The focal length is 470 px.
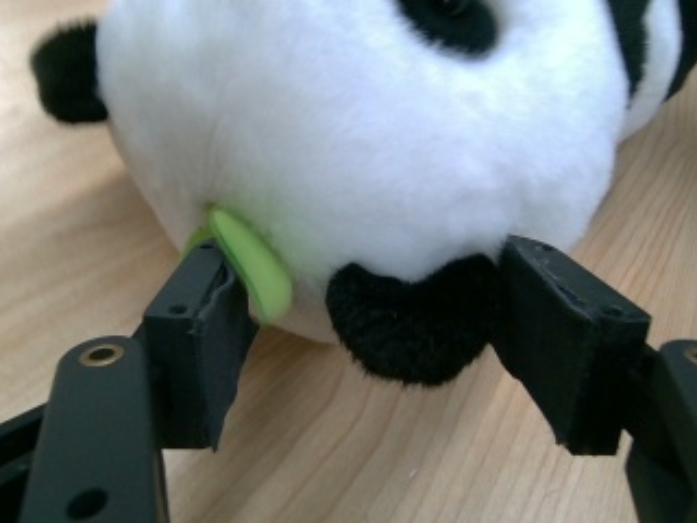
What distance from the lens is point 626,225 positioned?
24.1 cm

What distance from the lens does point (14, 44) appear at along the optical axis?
7.36 inches

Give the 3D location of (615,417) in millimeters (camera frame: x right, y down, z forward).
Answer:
(42, 24, 76)

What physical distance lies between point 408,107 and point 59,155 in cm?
13.5

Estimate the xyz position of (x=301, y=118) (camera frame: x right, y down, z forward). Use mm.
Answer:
(-9, -28, 93)

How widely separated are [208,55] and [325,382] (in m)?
0.10

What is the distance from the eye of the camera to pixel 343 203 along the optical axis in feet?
0.31

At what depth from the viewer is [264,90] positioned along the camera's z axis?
9.4 cm

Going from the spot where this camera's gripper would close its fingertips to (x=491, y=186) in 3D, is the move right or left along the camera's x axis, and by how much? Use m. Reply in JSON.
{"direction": "right", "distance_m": 0.026}

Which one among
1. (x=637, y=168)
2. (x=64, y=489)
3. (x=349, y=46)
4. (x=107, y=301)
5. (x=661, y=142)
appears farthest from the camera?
(x=661, y=142)

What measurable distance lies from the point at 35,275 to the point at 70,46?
0.07 meters

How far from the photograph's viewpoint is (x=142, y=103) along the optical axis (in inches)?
4.28

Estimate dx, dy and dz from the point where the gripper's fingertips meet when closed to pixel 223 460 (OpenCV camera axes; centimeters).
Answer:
(-3.7, 5.1, 1.3)

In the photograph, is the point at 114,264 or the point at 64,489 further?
the point at 114,264

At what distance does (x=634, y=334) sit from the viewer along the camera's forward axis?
7.1 centimetres

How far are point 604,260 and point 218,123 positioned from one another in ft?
0.62

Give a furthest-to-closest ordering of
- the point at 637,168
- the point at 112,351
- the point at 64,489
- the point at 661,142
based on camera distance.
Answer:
the point at 661,142 → the point at 637,168 → the point at 112,351 → the point at 64,489

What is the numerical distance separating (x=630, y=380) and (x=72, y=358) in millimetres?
83

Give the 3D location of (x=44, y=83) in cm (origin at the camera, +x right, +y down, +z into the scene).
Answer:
(-6.9, -4.0, 10.3)

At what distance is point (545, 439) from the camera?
0.16 meters

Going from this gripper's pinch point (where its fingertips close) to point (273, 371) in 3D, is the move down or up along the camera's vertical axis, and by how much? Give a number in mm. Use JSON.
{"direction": "down", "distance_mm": 31}

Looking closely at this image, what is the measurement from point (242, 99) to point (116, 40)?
3.9cm

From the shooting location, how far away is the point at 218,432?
0.08 metres

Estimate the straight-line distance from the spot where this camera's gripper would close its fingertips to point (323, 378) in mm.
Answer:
50

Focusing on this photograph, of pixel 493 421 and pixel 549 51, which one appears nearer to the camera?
pixel 549 51

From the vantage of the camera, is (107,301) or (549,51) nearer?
(549,51)

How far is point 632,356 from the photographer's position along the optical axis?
0.07 meters
